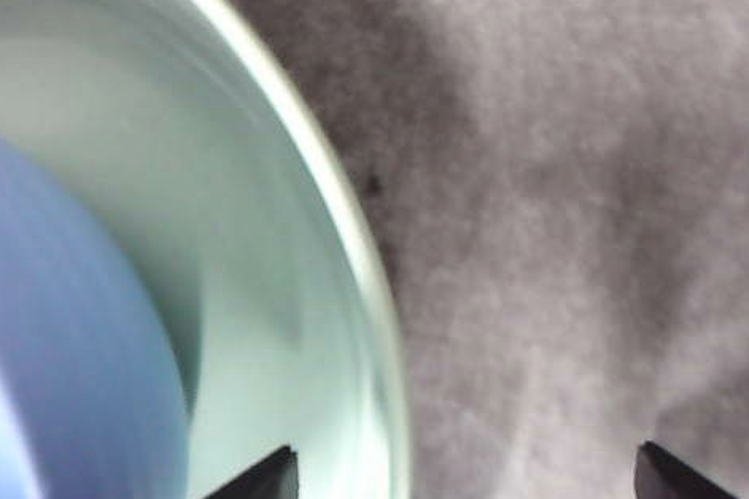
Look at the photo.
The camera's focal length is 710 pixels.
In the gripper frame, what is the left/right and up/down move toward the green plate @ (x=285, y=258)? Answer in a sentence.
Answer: Aligning the claw with the green plate @ (x=285, y=258) in the gripper's own frame takes 3.7 cm to the left and 2.7 cm up.
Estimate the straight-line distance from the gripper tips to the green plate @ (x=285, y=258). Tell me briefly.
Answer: About 5.7 cm from the green plate @ (x=285, y=258).
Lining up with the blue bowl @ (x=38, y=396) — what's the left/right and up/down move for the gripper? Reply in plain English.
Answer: 5.5 cm to the left and 2.8 cm up to line up with the blue bowl @ (x=38, y=396).
